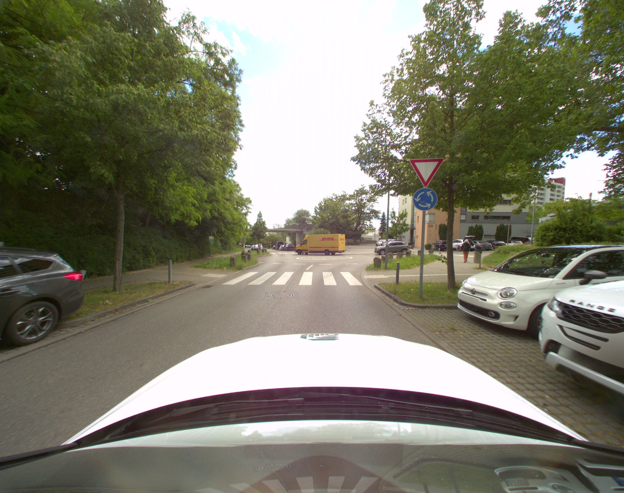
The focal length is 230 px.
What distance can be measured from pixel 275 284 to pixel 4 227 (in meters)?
7.69

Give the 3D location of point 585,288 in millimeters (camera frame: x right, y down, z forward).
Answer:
(2705, 432, 2347)

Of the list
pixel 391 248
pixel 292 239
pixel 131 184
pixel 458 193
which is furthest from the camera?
pixel 292 239

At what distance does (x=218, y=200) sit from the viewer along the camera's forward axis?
15.0m

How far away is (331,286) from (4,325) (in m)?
7.31

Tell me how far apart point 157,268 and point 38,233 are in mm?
5231

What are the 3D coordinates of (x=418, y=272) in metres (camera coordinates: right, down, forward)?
(5.16, 1.37, 11.82)

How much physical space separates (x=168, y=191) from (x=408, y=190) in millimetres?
8257

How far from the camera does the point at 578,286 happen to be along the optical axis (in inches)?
95.9

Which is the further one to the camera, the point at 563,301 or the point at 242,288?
the point at 242,288

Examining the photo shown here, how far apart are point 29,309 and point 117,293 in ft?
9.22

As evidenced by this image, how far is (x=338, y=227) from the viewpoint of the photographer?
39795mm

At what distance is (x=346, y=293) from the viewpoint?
24.2 ft

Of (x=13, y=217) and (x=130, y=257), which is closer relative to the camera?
(x=13, y=217)

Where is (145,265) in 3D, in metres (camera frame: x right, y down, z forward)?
(-8.47, 1.02, 11.55)

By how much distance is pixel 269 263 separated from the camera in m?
18.8

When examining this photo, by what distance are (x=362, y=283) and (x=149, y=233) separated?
11370mm

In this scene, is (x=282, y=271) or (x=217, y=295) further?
(x=282, y=271)

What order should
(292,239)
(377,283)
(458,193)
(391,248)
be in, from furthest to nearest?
1. (292,239)
2. (391,248)
3. (377,283)
4. (458,193)

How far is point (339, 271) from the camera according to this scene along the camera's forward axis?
508 inches

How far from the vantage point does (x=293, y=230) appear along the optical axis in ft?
200

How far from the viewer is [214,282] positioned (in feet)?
30.7

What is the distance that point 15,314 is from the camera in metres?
3.32
